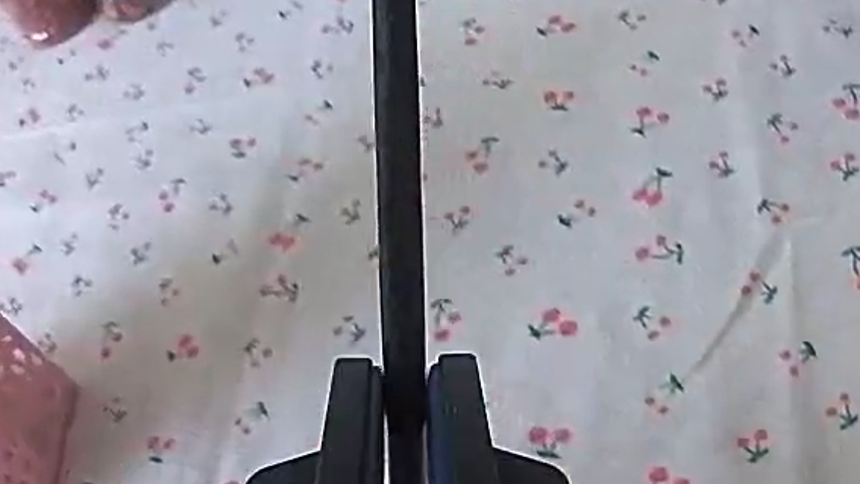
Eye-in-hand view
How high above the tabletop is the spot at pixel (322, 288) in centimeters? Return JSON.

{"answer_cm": 0.0}

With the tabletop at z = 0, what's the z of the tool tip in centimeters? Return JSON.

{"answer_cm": 16.3}

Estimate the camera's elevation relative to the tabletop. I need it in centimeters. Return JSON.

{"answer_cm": 27.6}

